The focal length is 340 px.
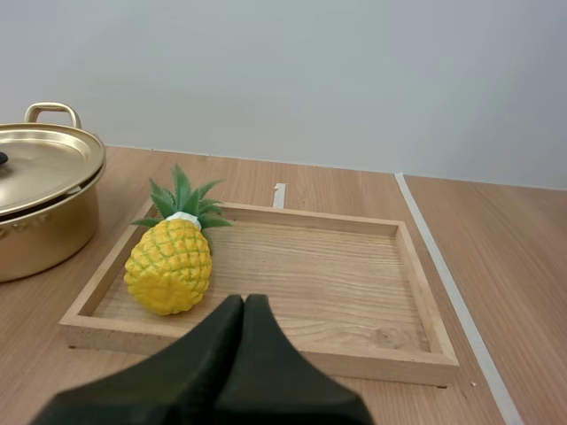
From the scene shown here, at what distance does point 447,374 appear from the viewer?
22.4cm

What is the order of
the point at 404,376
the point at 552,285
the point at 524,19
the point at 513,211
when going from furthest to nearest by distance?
1. the point at 513,211
2. the point at 524,19
3. the point at 552,285
4. the point at 404,376

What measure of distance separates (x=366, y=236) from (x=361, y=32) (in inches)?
9.10

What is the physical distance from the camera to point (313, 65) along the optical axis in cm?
40.7

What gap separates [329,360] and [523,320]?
181mm

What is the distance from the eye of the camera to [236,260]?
30.3 cm

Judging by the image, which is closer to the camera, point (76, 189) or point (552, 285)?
point (76, 189)

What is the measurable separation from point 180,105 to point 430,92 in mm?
315

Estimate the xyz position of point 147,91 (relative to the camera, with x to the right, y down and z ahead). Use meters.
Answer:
(-0.177, -0.159, 0.436)

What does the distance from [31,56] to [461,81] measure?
1.721 feet

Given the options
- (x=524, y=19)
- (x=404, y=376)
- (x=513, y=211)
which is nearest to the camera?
(x=404, y=376)

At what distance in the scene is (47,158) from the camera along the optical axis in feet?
0.968

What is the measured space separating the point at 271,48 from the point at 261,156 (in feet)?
0.462

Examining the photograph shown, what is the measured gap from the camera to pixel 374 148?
46.5 centimetres

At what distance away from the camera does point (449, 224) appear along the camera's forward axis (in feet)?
1.287

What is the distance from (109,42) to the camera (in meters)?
0.403

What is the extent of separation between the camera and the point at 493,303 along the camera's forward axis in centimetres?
29.7

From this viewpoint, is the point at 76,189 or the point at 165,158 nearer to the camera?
the point at 76,189

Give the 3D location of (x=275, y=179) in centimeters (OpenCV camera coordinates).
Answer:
(-1.4, -4.8, 44.6)

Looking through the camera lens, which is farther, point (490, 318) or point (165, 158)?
point (165, 158)

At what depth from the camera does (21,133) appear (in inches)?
13.02

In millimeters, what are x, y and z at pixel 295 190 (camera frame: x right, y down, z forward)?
(12, -31, 427)

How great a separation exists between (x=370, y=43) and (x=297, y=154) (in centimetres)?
16.3
